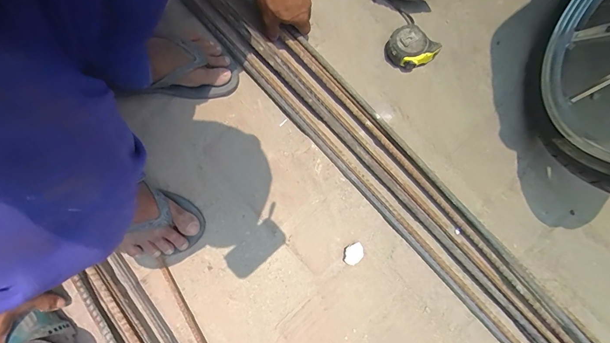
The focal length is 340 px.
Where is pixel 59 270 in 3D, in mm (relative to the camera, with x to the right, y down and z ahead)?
(-145, 58, 201)

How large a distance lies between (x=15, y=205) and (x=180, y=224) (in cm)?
39.2

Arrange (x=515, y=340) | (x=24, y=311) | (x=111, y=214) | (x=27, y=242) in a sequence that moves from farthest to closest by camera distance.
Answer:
(x=515, y=340) > (x=24, y=311) > (x=111, y=214) > (x=27, y=242)

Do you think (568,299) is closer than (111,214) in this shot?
No

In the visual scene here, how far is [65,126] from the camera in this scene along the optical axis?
176 millimetres

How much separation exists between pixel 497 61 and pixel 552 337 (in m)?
0.50

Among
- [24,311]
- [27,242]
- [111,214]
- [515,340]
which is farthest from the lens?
[515,340]

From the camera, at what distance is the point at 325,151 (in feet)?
1.94

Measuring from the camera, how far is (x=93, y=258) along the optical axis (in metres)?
0.21

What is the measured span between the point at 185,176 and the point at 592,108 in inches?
31.54

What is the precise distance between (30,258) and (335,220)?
1.464 ft

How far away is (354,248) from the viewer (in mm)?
565

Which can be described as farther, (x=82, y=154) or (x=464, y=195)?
(x=464, y=195)

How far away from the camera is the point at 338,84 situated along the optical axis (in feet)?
1.95

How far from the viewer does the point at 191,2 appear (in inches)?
24.36

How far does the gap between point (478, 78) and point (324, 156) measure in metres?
0.34

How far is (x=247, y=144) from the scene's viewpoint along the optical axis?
0.59 meters

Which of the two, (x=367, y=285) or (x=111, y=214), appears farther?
(x=367, y=285)

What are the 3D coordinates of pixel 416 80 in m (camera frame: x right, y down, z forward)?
(0.208, -0.169, 0.622)

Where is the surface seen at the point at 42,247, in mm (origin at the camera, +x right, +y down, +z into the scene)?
(-140, 41, 183)

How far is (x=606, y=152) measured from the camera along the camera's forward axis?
47.1cm

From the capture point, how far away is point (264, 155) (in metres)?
0.59

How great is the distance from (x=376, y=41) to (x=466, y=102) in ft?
0.67
